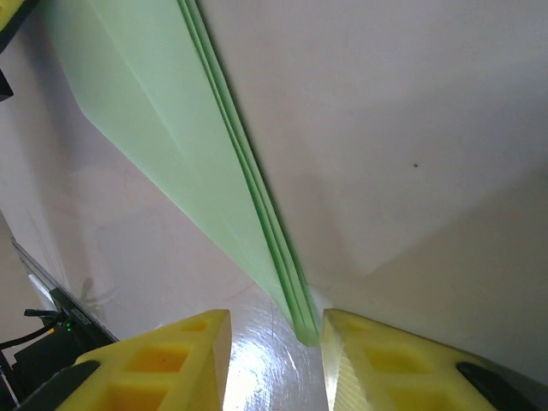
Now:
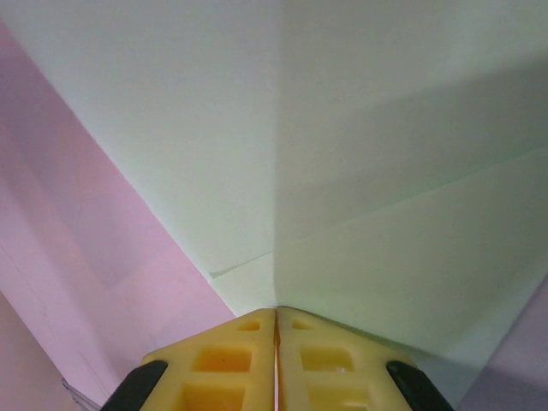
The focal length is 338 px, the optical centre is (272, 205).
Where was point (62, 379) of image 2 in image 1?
[12, 235]
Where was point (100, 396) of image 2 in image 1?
[40, 252]
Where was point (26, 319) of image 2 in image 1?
out of view
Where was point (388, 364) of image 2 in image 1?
on the gripper
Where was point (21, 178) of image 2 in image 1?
out of view
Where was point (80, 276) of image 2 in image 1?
[28, 126]
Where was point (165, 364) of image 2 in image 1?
on the gripper
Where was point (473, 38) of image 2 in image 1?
out of view
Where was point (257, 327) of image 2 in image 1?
on the gripper
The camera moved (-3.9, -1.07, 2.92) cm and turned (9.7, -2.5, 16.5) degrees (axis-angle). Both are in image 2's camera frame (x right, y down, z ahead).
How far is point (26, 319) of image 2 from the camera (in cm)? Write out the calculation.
In image 1: out of view, so can't triangulate
Estimated depth ~ 44.5 cm
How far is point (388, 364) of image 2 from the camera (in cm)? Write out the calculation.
In image 1: it moves with the camera, so can't triangulate
Estimated depth ~ 6.3 cm
